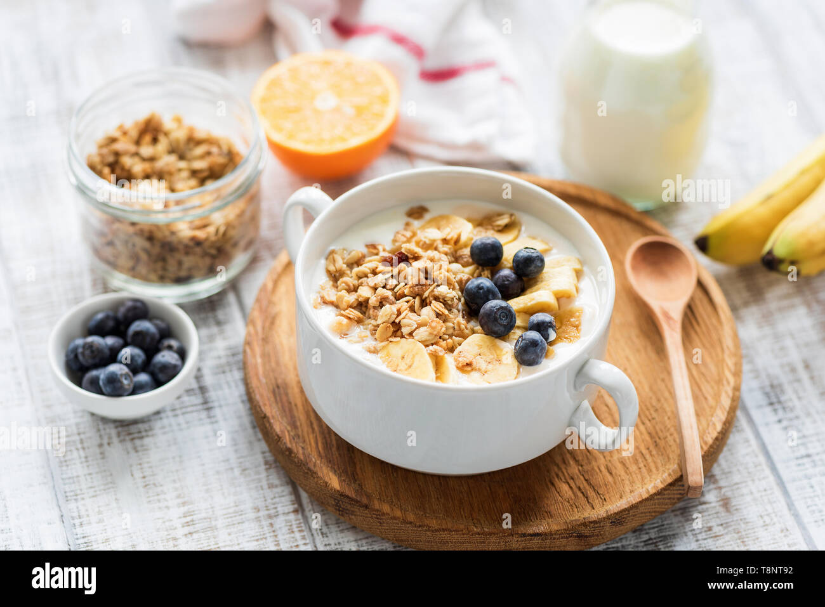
Which is farther out, the small white bowl located at x=121, y=403 or the spot at x=492, y=117?
the spot at x=492, y=117
distance camera the glass jar located at x=157, y=214
0.587 m
Compute the norm of the vector from the small white bowl located at x=121, y=403 to the halved orange located at x=327, y=111.
0.200 m
What is the distance between the spot at x=556, y=347 and the glass jar located at x=157, y=214, measured point to point?
0.193 m
The spot at x=785, y=57 — depth?
0.739 m
how far away is the wooden spoon located at x=667, y=305 from the camera in this shot
0.591 m
